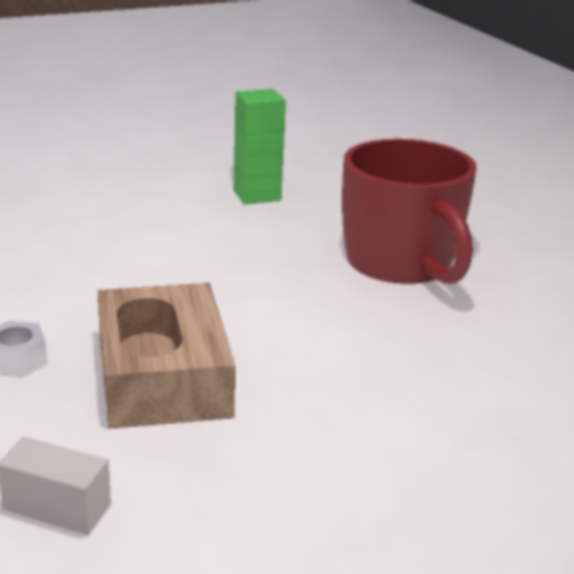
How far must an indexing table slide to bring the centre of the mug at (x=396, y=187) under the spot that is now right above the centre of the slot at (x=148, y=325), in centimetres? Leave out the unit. 22.0
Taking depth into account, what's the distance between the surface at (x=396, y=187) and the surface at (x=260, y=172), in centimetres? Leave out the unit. 16.1
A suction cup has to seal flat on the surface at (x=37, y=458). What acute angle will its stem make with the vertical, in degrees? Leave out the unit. 0
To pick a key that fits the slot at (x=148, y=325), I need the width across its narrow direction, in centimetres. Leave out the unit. 3.3
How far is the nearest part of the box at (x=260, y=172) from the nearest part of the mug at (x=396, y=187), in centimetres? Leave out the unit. 8.1
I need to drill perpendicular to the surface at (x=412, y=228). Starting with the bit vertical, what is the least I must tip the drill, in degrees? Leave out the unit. 86
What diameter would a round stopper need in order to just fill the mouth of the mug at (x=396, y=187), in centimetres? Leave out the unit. 7.7
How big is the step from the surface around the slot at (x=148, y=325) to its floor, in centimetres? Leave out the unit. 2.4
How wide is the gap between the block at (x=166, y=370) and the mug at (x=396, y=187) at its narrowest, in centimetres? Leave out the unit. 12.0
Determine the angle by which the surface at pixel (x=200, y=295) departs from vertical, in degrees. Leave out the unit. 90
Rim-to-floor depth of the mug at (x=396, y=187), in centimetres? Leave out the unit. 6.7
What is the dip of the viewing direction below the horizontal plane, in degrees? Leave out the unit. 29
